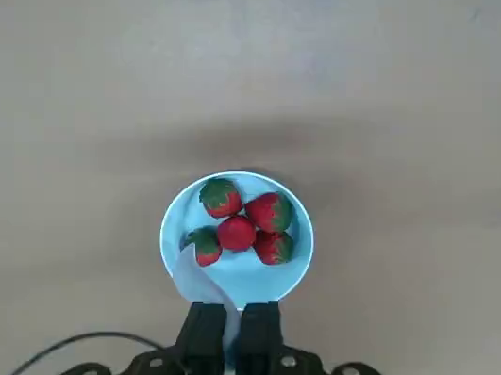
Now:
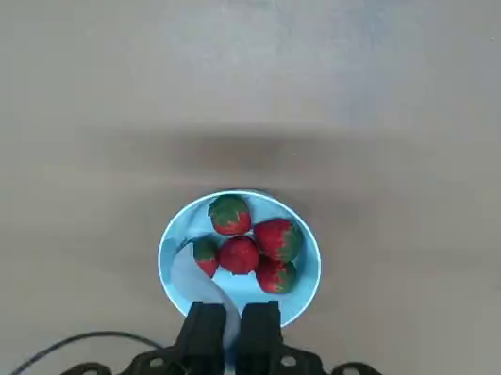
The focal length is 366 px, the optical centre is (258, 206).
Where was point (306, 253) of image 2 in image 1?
[298, 224]
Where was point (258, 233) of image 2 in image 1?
[250, 210]
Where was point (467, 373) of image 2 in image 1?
[471, 311]
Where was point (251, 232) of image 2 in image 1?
[243, 210]
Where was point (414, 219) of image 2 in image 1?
[395, 173]
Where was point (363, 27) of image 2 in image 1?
[314, 0]
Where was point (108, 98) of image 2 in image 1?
[87, 109]
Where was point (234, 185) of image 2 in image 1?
[220, 169]
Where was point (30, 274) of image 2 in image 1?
[46, 288]
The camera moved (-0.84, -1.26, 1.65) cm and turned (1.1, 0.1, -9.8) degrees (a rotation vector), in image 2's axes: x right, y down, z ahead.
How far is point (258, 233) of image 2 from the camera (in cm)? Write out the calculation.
In image 1: (250, 210)
Lens distortion: small
With the camera's turn undone = (250, 210) rotated by (-1.1, -0.1, 9.8) degrees = (248, 216)
Disparity in y = 216 - 233 = -17 px
Pixels from centre = 216 - 206 = 10 px
Depth = (focal length * move down - pixels from centre * move ahead) / disparity = (366 * (-1.26) - 10 * 1.65) / (-17) = (-461.16 - 16.5) / (-17) = -477.66 / (-17) = 28.1 cm
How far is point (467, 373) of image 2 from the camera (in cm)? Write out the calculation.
In image 1: (471, 311)
Lens distortion: small
With the camera's turn undone = (471, 311) rotated by (-1.1, -0.1, 9.8) degrees = (450, 353)
Disparity in y = 353 - 373 = -20 px
Pixels from centre = 353 - 206 = 147 px
Depth = (focal length * move down - pixels from centre * move ahead) / disparity = (366 * (-1.26) - 147 * 1.65) / (-20) = (-461.16 - 242.55) / (-20) = -703.71 / (-20) = 35.2 cm
